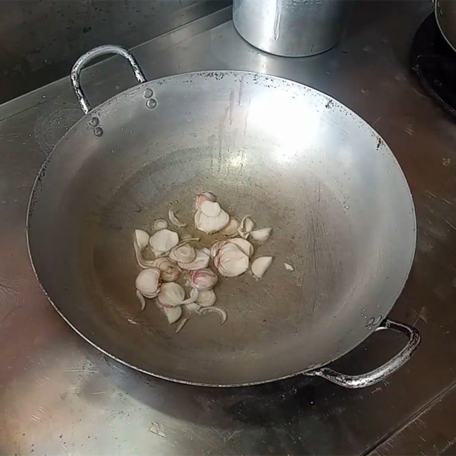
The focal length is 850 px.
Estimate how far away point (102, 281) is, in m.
0.764
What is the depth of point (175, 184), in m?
0.851
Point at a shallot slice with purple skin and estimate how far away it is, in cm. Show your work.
Pixel: (215, 311)
Edges: (199, 309), (227, 317)
Size in pixels = √((227 - 199)² + (317 - 309)²) = 29 px
True size ≈ 2.6 cm
Depth = focal length × true size / size in pixels = 850 × 2.6 / 29 = 76.2 cm
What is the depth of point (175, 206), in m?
0.836
